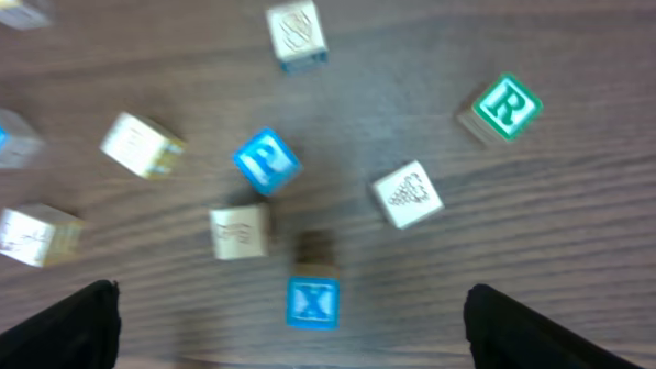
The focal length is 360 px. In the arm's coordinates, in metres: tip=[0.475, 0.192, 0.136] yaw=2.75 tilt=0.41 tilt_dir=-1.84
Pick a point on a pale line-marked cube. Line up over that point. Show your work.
Pale line-marked cube: pixel (408, 196)
Spot straight below the gripper: (312, 217)
Offset right in the picture ≈ 0.056 m
Offset up in the picture ≈ 0.018 m
Picture right, in the arm's axes = (cos(yaw), sin(yaw)) = (cos(2.75), sin(2.75)) = (-0.924, 0.382)
Picture up, in the arm's axes = (-sin(yaw), cos(yaw)) = (-0.382, -0.924)
Move = offset right × picture right + offset up × picture up = 0.056 × (-0.924, 0.382) + 0.018 × (-0.382, -0.924) = (-0.059, 0.005) m
Goal = tip + move = (0.475, 0.192) + (-0.059, 0.005) = (0.416, 0.197) m
Distance to move = √((-0.059)² + 0.005²) = 0.059 m
Lined up before moving (within 0.02 m)? 0.059 ≥ 0.02, so no
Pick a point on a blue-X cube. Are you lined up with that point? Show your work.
Blue-X cube: pixel (312, 291)
Spot straight below the gripper: (312, 217)
Offset right in the picture ≈ 0.001 m
Offset up in the picture ≈ -0.040 m
Picture right, in the arm's axes = (cos(yaw), sin(yaw)) = (cos(2.75), sin(2.75)) = (-0.924, 0.382)
Picture up, in the arm's axes = (-sin(yaw), cos(yaw)) = (-0.382, -0.924)
Move = offset right × picture right + offset up × picture up = 0.001 × (-0.924, 0.382) + (-0.040) × (-0.382, -0.924) = (0.014, 0.037) m
Goal = tip + move = (0.475, 0.192) + (0.014, 0.037) = (0.489, 0.229) m
Distance to move = √(0.014² + 0.037²) = 0.040 m
Lined up (within 0.02 m)? 0.040 ≥ 0.02, so no
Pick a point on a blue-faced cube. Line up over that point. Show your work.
Blue-faced cube: pixel (266, 160)
Spot straight below the gripper: (312, 217)
Offset right in the picture ≈ -0.027 m
Offset up in the picture ≈ 0.037 m
Picture right, in the arm's axes = (cos(yaw), sin(yaw)) = (cos(2.75), sin(2.75)) = (-0.924, 0.382)
Picture up, in the arm's axes = (-sin(yaw), cos(yaw)) = (-0.382, -0.924)
Move = offset right × picture right + offset up × picture up = -0.027 × (-0.924, 0.382) + 0.037 × (-0.382, -0.924) = (0.011, -0.045) m
Goal = tip + move = (0.475, 0.192) + (0.011, -0.045) = (0.486, 0.147) m
Distance to move = √(0.011² + (-0.045)²) = 0.046 m
Lined up before moving (within 0.02 m)? 0.046 ≥ 0.02, so no
